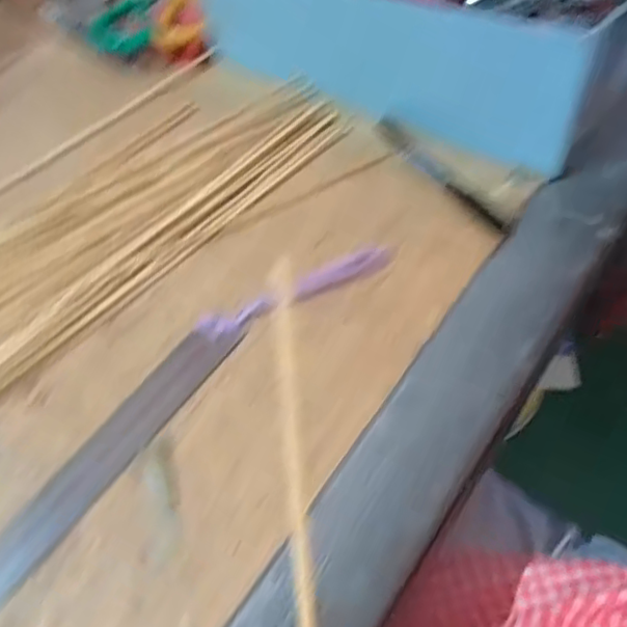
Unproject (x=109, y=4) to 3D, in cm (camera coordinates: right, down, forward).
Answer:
(-18.6, -28.1, 59.7)

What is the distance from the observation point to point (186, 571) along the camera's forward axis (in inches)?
12.00

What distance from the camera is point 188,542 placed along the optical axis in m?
0.313

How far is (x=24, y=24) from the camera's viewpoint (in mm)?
600

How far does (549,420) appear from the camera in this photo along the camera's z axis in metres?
1.031

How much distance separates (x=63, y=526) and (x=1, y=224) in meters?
0.231

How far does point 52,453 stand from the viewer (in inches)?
13.47

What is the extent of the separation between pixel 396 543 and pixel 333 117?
304 mm

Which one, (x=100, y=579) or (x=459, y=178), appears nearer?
(x=100, y=579)

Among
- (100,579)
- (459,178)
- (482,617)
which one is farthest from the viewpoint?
(459,178)

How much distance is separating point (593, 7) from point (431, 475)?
1.156 feet

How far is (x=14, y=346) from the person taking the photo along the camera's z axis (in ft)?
1.243

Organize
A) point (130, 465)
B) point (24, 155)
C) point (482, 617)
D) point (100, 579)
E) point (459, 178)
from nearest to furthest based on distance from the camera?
point (100, 579) → point (130, 465) → point (482, 617) → point (459, 178) → point (24, 155)

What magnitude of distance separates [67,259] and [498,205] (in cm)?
27.9

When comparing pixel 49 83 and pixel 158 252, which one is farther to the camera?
pixel 49 83

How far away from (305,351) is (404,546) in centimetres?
12.3

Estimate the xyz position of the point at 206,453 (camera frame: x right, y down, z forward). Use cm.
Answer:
(-5.7, 7.4, 33.9)

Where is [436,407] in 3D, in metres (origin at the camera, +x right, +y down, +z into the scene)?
(0.065, 0.049, 0.336)

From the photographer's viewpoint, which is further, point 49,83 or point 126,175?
point 49,83

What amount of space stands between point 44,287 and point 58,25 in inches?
12.36

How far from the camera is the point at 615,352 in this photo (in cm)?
106.6

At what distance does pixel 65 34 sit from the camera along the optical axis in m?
0.582

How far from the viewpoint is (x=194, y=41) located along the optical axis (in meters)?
0.536
